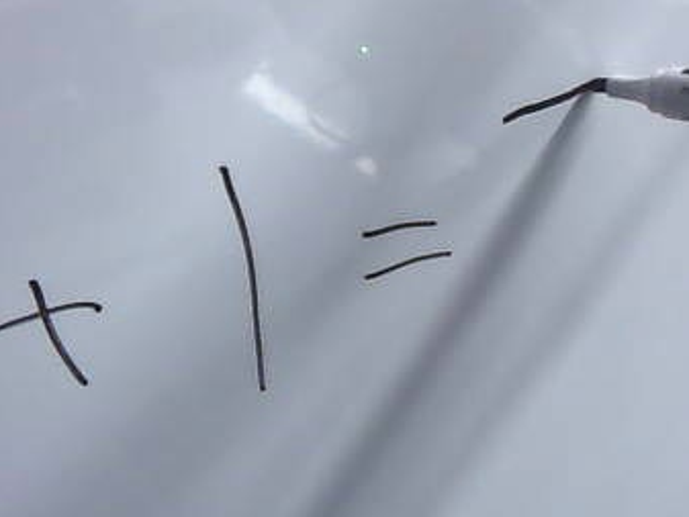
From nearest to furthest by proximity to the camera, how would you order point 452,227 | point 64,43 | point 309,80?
point 64,43 → point 309,80 → point 452,227

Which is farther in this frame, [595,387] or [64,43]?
[595,387]

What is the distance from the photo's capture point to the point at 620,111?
29.7 cm

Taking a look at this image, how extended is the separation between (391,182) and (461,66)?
3.8 cm

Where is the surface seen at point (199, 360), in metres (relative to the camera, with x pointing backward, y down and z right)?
(-0.261, 0.028, -0.040)

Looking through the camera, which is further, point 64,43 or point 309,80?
point 309,80

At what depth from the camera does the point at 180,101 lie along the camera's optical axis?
0.751ft

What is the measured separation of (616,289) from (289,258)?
13.6 cm

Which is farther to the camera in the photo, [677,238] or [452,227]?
[677,238]

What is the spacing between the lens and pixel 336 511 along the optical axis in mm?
311

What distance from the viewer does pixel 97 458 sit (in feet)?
0.847

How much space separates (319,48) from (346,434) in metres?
0.125

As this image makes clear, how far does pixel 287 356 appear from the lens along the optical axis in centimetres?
27.4

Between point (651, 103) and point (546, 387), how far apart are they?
0.116 meters

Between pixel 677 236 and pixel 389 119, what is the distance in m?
0.140

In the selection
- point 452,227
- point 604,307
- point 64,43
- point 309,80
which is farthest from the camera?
point 604,307

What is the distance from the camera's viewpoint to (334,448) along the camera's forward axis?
29.8cm

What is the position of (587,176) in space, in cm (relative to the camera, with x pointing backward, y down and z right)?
(-30.2, -2.7, 8.0)

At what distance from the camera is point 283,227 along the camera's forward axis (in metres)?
0.256

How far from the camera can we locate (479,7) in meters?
0.257

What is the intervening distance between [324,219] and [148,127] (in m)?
0.056

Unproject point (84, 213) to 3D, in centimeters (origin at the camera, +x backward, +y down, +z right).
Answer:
(-22.9, -1.1, -6.1)

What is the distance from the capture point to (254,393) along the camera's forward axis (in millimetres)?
274
